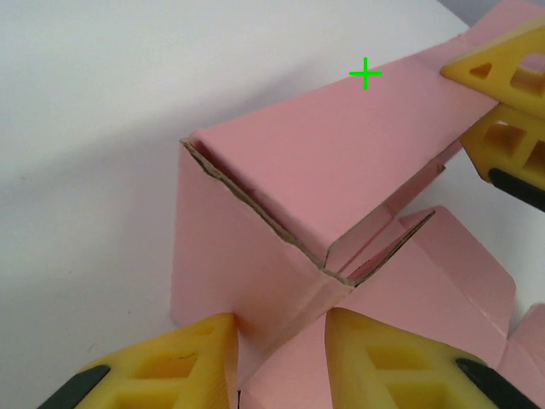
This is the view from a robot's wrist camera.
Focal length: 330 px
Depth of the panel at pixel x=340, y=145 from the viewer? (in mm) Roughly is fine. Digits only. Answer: 81
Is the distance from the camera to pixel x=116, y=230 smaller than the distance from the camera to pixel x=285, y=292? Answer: no
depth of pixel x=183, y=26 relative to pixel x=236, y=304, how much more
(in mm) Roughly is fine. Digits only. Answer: 158
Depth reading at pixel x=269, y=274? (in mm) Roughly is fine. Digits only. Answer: 72
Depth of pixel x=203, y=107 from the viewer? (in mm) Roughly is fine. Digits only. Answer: 213
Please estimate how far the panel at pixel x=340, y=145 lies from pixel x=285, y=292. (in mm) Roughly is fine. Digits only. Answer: 37
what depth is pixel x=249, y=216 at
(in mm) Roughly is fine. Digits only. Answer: 69
